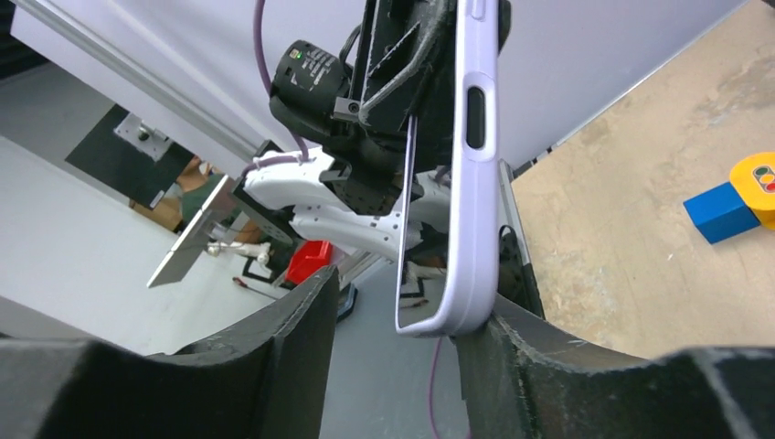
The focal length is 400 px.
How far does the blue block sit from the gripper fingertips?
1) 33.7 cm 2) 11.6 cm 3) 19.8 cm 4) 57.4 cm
1) 33.7 cm
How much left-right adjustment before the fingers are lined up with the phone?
1.7 cm to the right
